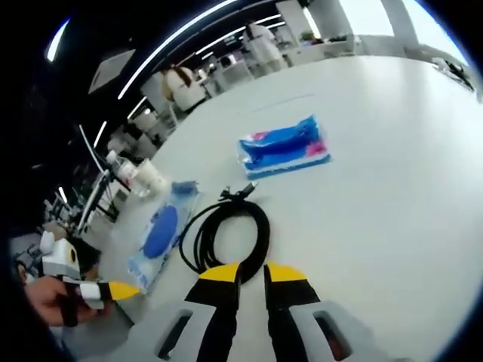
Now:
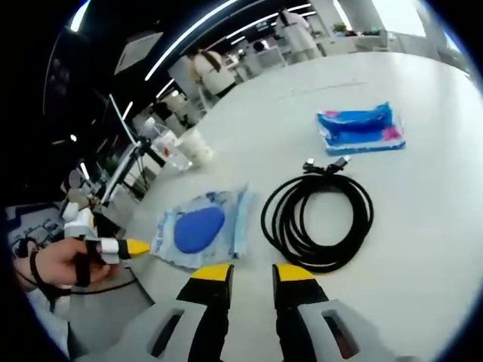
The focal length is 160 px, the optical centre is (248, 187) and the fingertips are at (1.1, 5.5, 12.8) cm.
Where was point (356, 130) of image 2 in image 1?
[279, 150]
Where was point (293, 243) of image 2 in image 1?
[208, 264]
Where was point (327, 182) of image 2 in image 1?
[238, 207]
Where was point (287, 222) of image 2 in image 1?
[204, 246]
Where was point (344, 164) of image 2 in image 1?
[251, 189]
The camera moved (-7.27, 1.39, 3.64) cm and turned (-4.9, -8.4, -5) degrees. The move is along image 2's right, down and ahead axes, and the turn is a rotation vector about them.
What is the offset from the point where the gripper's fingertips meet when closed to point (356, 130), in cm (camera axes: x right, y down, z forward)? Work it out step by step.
Same point in image 1: (279, 150)
Lens distortion: too large to triangulate
Depth ≈ 18.4 cm
Right of the camera ≈ 15.8 cm
Down from the camera ≈ -8.3 cm
Offset = (right, down, depth) − fingertips = (15.8, -8.3, 18.4) − (1.1, 5.5, 12.8) = (14.7, -13.8, 5.6) cm
Between the fingers? no
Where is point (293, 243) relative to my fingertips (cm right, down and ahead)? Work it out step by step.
Same point in image 1: (208, 264)
Lens distortion: too large to triangulate
Depth ≈ 14.7 cm
Right of the camera ≈ 4.5 cm
Down from the camera ≈ 5.6 cm
Offset = (right, down, depth) − fingertips = (4.5, 5.6, 14.7) − (1.1, 5.5, 12.8) = (3.4, 0.1, 1.9) cm
Between the fingers? no
